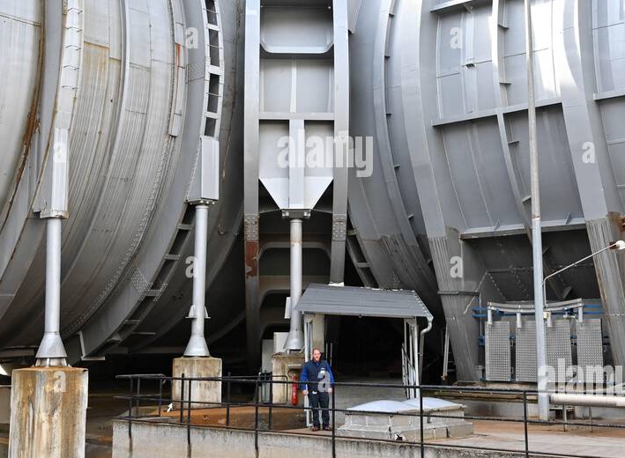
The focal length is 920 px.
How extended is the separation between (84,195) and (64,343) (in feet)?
17.6

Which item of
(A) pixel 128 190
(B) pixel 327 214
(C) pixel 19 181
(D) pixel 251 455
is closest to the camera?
(D) pixel 251 455

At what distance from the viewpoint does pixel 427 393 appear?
74.5ft

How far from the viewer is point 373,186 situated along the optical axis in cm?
2444

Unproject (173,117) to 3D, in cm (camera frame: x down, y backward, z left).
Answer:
(-250, -2048, 312)

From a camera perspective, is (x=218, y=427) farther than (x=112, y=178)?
No

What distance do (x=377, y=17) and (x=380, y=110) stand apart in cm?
262

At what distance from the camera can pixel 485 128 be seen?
21977mm

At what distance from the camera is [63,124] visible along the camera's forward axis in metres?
16.3

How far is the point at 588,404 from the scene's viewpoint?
12964 mm

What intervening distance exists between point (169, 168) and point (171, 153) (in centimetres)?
36

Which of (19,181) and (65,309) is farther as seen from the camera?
(65,309)

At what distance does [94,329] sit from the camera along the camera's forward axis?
21930mm

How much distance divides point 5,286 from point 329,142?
919cm

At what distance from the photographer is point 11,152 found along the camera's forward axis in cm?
1647

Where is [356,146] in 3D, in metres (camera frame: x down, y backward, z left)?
(-2.20, -24.34, -1.18)

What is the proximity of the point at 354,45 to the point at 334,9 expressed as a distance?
1.95 metres

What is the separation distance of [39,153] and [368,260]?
34.9 ft

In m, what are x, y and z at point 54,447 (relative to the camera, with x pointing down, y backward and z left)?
(3.79, -16.08, 4.47)

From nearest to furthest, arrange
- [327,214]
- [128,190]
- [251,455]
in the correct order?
[251,455] < [128,190] < [327,214]

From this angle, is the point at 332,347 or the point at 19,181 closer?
the point at 19,181

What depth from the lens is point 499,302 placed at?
23.1 metres

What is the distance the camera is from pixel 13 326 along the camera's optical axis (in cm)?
1953
